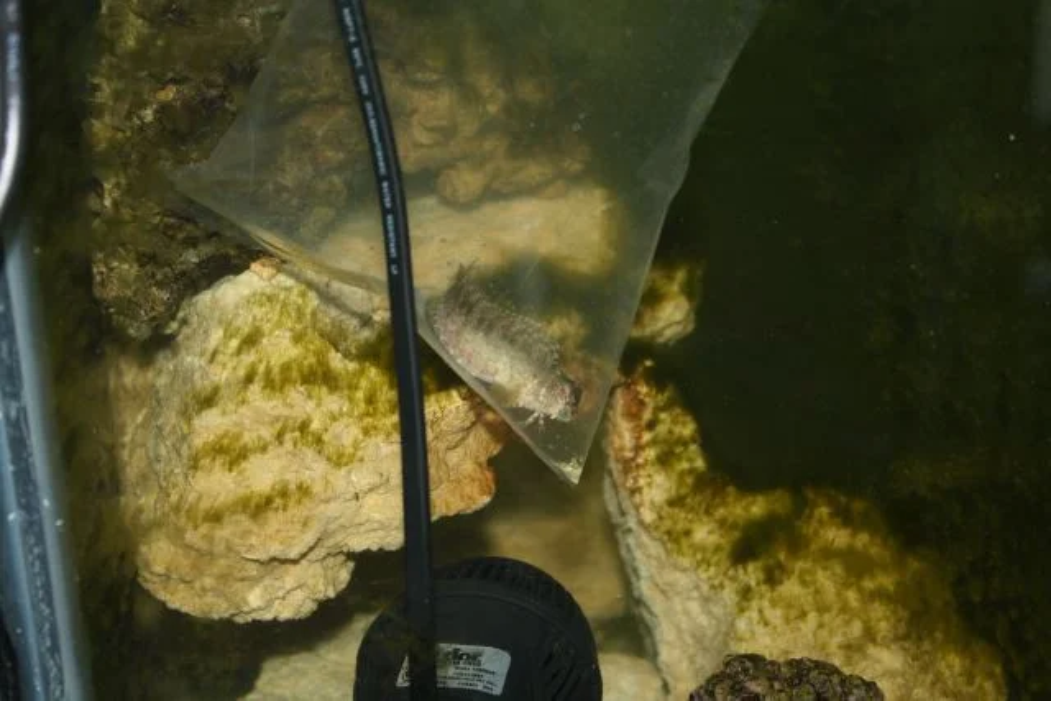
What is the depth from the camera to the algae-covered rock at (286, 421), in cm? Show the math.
Opposite edges: (120, 443), (502, 443)
Actual size across the view ≈ 15.0 cm
Size in the image = 502 − 120 = 382 px
Focal length ≈ 1670 px
Depth = focal length × actual size ÷ size in the image = 1670 × 15.0 ÷ 382 = 65.6 cm
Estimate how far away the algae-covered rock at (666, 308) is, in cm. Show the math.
Opposite edges: (666, 262), (666, 345)
Actual size across the view ≈ 3.6 cm
Size in the image = 345 − 262 = 83 px
Depth = focal length × actual size ÷ size in the image = 1670 × 3.6 ÷ 83 = 72.4 cm
